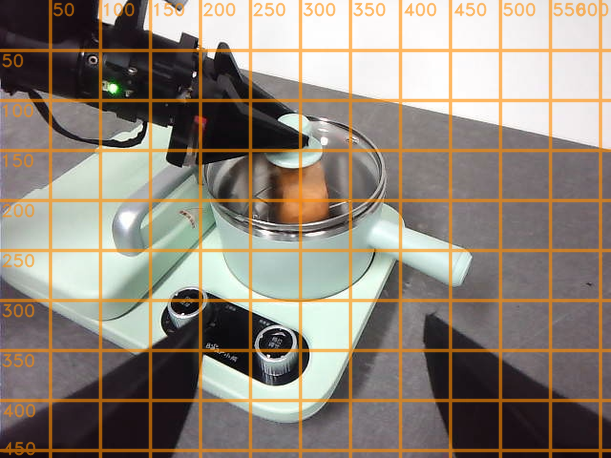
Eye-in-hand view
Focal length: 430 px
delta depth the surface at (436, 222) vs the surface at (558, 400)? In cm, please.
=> 45.7 cm
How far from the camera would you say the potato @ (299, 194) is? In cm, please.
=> 36.6 cm
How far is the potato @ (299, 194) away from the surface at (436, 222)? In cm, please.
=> 23.7 cm
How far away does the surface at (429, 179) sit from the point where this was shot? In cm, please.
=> 59.5 cm
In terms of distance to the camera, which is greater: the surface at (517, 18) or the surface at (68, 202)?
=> The surface at (517, 18)
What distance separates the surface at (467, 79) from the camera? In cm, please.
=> 68.3 cm
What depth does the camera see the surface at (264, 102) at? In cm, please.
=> 35.7 cm
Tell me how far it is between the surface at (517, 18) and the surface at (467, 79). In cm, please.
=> 10.7 cm
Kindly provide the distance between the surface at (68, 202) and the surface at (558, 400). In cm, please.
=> 45.8 cm
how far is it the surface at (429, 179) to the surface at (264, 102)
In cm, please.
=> 31.3 cm
